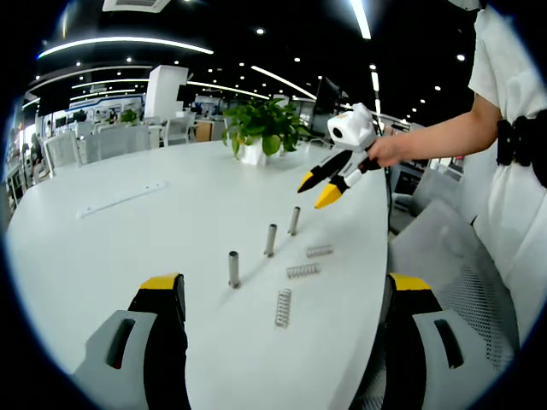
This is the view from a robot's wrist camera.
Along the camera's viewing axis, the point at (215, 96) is 529.8 centimeters out.
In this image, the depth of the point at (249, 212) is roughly 41.0 centimeters.
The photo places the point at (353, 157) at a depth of 30.5 centimeters.
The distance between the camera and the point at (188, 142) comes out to 284.8 centimeters.
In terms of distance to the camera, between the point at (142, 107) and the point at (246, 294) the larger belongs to the point at (142, 107).
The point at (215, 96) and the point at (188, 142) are 363.1 centimeters apart.
